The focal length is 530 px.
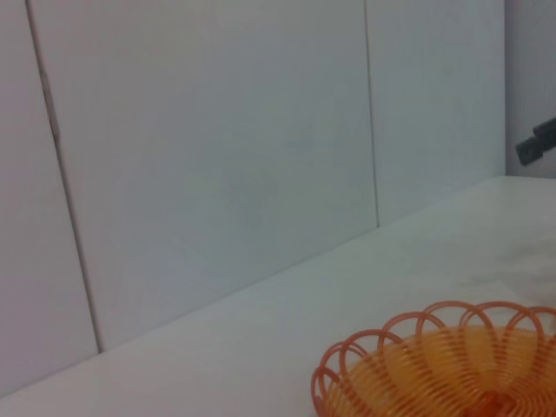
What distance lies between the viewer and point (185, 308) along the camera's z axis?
0.526 meters

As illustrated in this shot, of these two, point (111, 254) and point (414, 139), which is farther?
point (414, 139)

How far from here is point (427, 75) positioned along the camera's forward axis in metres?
0.727

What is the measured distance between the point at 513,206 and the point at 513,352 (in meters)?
0.463

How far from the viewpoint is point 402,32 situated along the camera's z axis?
26.71 inches

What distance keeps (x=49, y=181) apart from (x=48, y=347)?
5.49 inches

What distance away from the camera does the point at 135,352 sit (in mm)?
477

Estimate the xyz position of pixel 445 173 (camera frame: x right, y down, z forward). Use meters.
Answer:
(0.258, -0.056, 0.793)

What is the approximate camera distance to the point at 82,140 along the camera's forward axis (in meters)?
0.434

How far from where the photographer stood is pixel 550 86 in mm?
857

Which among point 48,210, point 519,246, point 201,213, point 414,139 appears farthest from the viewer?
point 414,139

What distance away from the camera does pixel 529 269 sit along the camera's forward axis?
552mm

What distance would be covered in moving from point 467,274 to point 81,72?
1.377 feet

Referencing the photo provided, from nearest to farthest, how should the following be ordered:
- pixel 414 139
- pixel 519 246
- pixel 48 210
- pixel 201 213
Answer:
pixel 48 210 → pixel 201 213 → pixel 519 246 → pixel 414 139

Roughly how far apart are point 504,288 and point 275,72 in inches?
12.38

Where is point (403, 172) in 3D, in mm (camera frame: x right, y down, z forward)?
(180, -53, 725)

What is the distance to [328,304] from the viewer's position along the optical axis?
525 mm

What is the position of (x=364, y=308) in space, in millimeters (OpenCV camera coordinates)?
(89, 94, 510)

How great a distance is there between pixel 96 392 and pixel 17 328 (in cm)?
8.1

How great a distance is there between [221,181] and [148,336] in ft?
0.540

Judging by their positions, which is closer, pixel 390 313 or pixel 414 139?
pixel 390 313

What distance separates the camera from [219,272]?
0.545 meters
